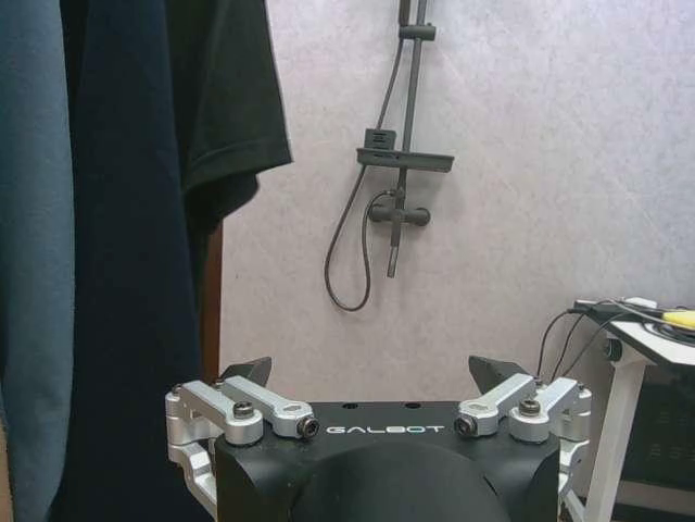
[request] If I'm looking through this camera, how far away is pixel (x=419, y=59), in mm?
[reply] That's 1216 millimeters.
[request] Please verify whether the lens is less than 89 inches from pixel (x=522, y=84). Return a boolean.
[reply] True
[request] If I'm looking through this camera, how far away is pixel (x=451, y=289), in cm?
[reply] Depth: 136.4 centimeters.
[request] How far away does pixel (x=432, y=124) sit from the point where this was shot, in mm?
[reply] I'd estimate 1290 millimeters.
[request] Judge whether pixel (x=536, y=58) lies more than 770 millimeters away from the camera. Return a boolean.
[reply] True
